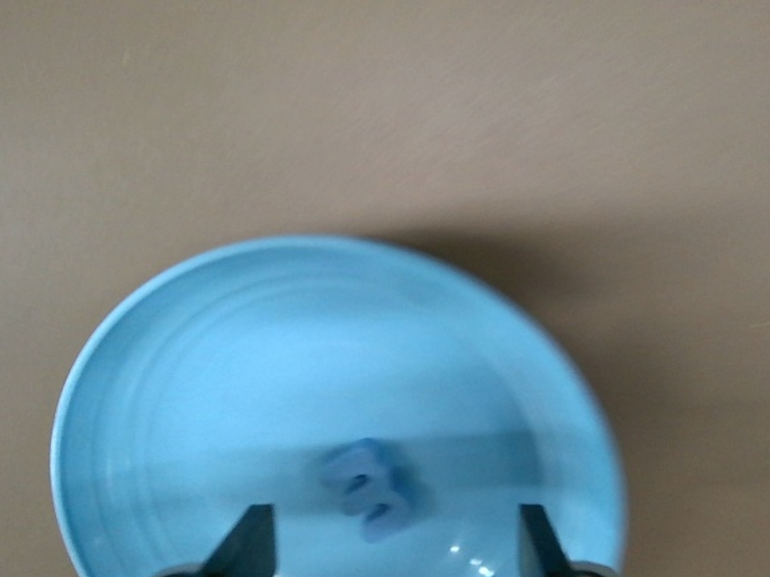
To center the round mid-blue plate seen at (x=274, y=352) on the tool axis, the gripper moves 4 cm to the left and 5 cm up.
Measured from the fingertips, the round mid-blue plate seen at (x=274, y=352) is 7 cm away.
